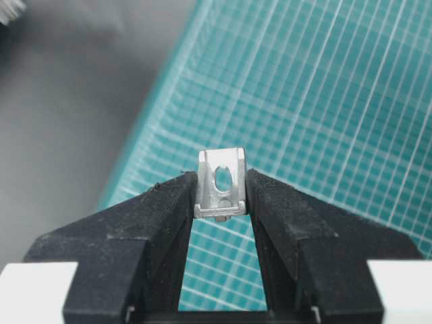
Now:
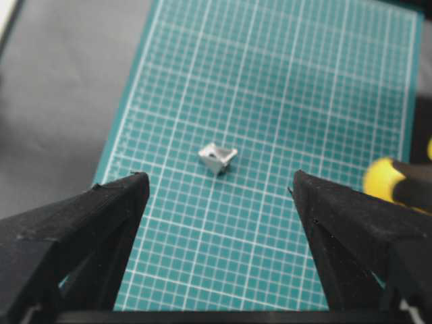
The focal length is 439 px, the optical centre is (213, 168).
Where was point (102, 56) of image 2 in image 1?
out of view
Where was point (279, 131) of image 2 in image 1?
[359, 133]
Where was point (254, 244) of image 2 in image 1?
hidden
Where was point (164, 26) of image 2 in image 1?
out of view
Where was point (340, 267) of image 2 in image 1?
on the gripper
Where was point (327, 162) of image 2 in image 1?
[410, 180]
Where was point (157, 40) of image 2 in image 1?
out of view
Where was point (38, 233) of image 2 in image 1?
on the gripper
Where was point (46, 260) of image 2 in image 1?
on the gripper
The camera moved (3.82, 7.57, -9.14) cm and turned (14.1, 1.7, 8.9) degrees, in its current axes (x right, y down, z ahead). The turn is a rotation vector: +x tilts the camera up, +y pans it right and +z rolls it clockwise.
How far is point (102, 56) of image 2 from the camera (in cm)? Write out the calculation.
Same point in image 1: out of view, so can't triangulate
Depth ~ 43.0 cm
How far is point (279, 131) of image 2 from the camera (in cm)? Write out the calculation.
Same point in image 1: (359, 133)
Lens distortion: small
Without the rotation = (359, 133) rotated by (-14.1, -1.7, -8.9) degrees = (347, 220)
Disparity in y = 220 - 131 = 89 px
Pixels from centre = 220 - 168 = 52 px
Depth = (focal length * move down - pixels from centre * move ahead) / disparity = (439 * 7.57 - 52 * (-9.14)) / 89 = (3323.23 - (-475.28)) / 89 = 3798.51 / 89 = 42.7 cm
